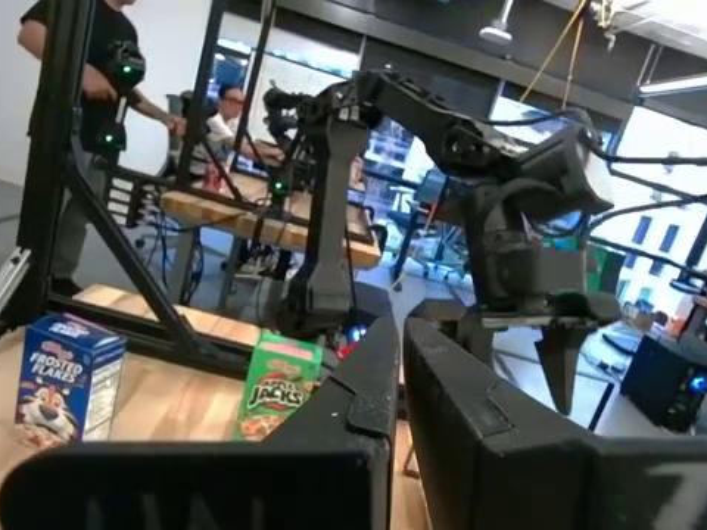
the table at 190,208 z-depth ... 1.654 m
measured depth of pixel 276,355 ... 0.526 m
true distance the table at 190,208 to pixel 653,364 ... 3.102 m
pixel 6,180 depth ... 3.696 m
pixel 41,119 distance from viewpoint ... 0.571 m
